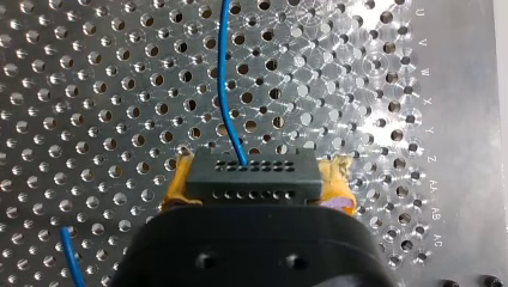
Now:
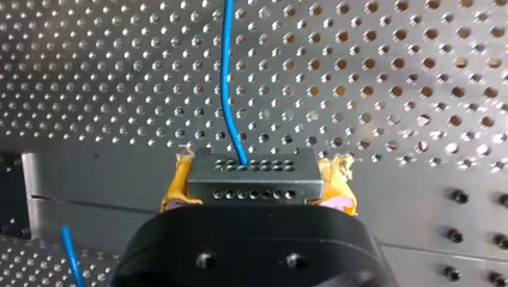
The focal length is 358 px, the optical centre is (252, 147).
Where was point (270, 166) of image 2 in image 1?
on the gripper
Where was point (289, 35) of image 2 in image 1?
out of view
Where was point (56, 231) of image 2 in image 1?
out of view
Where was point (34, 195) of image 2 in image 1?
out of view
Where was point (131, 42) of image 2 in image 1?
out of view
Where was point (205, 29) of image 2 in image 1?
out of view
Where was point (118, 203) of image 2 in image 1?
out of view
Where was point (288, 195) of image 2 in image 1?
moved
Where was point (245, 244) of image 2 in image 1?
on the gripper
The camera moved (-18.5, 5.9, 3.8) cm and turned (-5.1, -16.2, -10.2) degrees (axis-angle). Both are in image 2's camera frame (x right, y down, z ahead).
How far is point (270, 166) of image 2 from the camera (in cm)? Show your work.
Match in image 1: it moves with the camera, so can't triangulate
Depth by eye ≈ 11.7 cm
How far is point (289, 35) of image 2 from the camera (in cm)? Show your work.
Match in image 1: out of view, so can't triangulate
Depth by eye ≈ 28.1 cm
